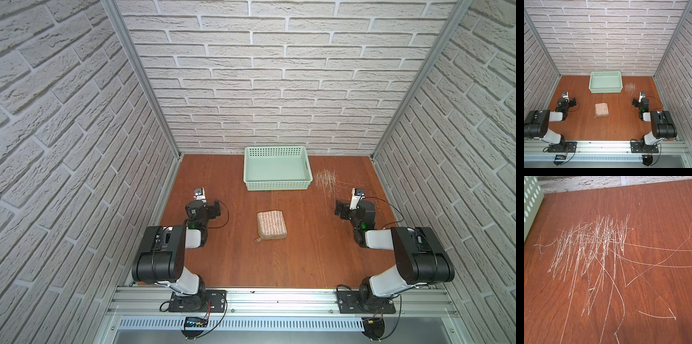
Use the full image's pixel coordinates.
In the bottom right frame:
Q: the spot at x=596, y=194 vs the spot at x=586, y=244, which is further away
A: The spot at x=596, y=194
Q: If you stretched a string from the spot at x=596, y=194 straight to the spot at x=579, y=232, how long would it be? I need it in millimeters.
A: 120mm
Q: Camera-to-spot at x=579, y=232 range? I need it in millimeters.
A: 289mm
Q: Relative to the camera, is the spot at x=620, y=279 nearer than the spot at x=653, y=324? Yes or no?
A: No
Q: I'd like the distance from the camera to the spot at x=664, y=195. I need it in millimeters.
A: 323mm
